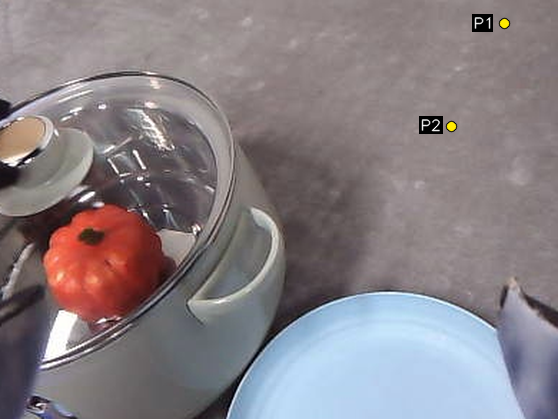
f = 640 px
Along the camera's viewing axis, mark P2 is 551 millimetres out.
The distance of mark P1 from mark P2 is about 138 millimetres.
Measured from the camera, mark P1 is 608 millimetres away.
